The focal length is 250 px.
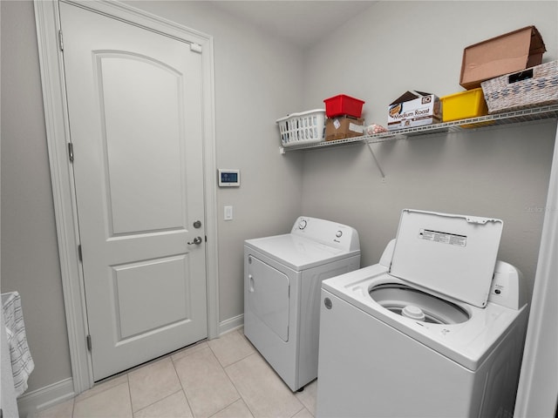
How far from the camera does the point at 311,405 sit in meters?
1.56

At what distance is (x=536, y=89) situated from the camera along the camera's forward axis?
0.95 metres

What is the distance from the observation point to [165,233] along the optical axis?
183 cm

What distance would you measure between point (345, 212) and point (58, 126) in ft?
6.64

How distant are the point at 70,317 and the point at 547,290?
2.20 meters

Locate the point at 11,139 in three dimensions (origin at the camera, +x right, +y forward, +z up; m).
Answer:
(-1.42, 1.30, 0.37)

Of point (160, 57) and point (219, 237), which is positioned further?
point (219, 237)

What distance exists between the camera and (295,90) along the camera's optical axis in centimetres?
240

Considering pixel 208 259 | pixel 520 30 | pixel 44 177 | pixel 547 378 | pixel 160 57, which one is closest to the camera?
pixel 547 378

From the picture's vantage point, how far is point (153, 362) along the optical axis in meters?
1.88

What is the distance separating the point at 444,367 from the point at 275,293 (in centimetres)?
105

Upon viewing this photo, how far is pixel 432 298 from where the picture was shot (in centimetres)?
133

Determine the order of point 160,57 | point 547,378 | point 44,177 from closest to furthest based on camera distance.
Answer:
point 547,378 < point 44,177 < point 160,57

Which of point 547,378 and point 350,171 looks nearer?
point 547,378

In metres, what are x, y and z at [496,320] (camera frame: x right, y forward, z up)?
(0.88, 0.99, -0.45)

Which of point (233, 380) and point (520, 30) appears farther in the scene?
point (233, 380)

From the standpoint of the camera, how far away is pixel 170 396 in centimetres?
160

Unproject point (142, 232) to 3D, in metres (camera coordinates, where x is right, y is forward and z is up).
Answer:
(-0.98, 1.76, -0.17)

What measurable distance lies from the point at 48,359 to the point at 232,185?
162 cm

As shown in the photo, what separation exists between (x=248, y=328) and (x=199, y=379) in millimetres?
509

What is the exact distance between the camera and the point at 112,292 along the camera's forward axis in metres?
1.68

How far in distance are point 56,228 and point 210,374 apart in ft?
4.58

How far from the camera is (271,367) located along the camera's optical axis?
6.10 ft
